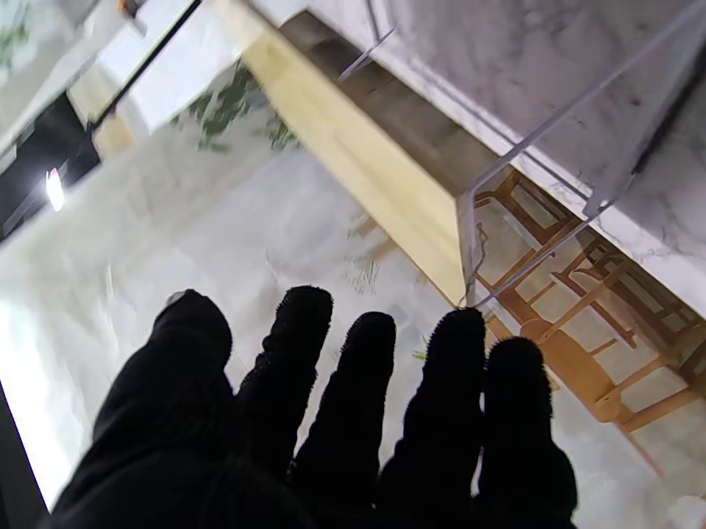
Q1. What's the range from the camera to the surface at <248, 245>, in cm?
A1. 81.1

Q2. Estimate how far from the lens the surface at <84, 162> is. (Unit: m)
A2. 1.043

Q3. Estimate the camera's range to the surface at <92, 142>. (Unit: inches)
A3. 41.3

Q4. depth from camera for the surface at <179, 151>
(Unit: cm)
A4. 96.6

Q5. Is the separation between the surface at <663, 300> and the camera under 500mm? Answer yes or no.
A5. No

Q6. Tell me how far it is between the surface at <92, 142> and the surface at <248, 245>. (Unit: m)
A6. 0.633

